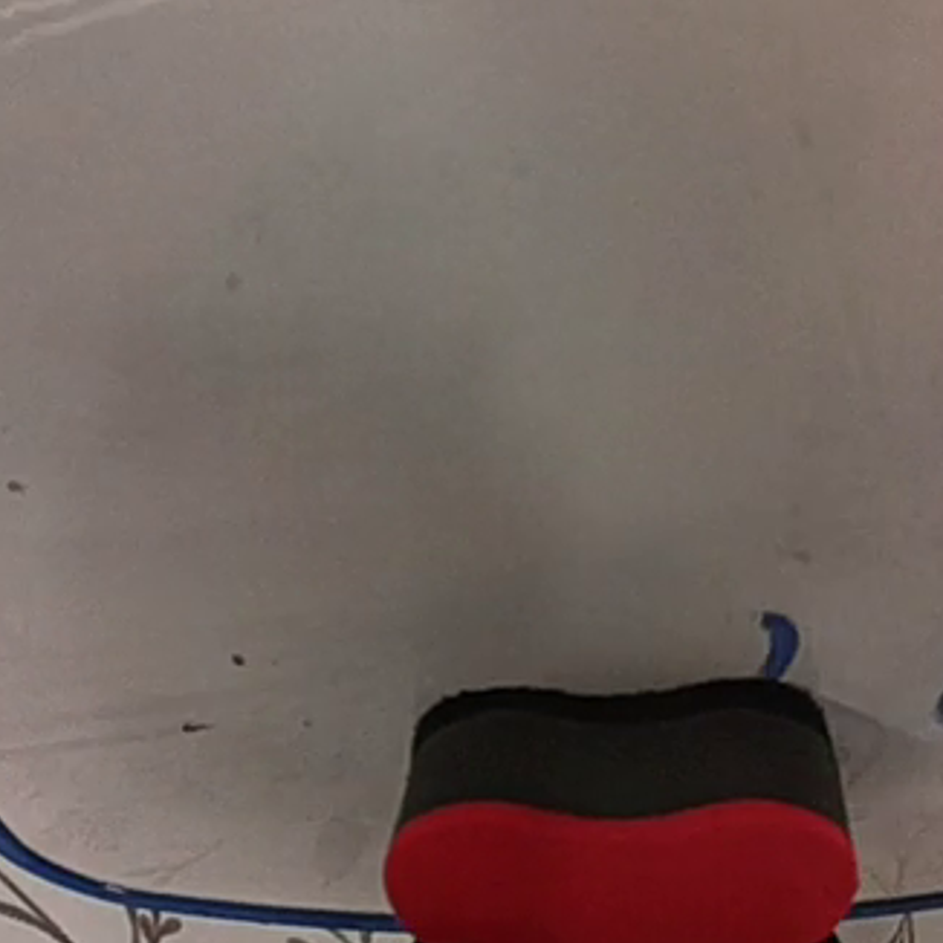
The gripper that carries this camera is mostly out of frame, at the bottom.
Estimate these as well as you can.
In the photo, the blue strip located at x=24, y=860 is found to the left of the gripper.
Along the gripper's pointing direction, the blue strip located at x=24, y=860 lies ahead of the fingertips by 0.4 inches.
